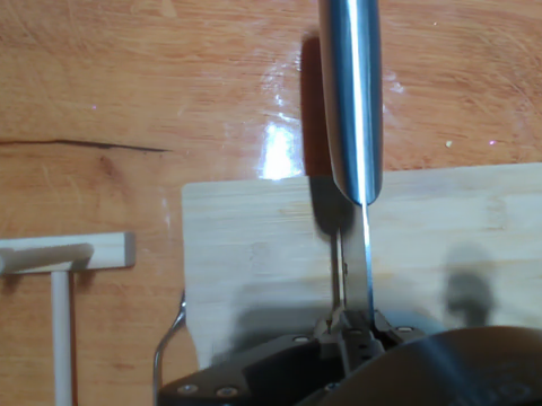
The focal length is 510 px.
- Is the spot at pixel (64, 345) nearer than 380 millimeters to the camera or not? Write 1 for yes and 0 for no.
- 1
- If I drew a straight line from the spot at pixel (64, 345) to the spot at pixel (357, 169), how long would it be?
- About 206 millimeters.
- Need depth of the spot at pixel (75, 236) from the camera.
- About 284 millimeters.
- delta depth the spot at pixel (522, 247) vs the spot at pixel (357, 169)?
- About 106 millimeters.
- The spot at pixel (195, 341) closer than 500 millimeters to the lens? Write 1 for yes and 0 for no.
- 1
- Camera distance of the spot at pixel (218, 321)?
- About 283 millimeters.
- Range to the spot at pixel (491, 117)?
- About 306 millimeters.
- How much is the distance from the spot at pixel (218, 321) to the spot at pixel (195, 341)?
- About 16 millimeters.
